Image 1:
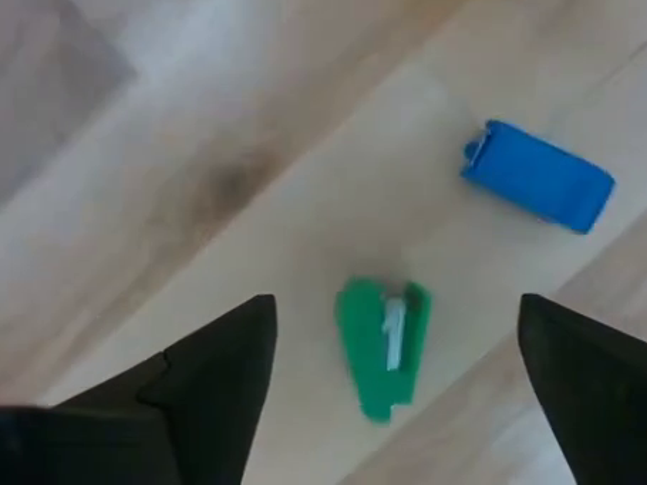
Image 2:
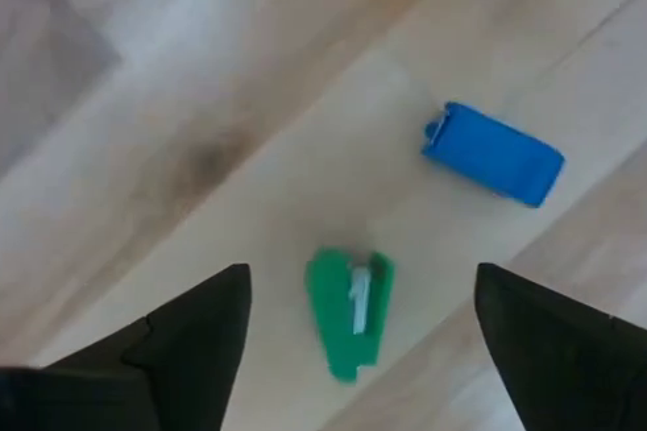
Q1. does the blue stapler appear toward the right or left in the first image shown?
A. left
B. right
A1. B

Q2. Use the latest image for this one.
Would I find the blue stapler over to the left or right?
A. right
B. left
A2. A

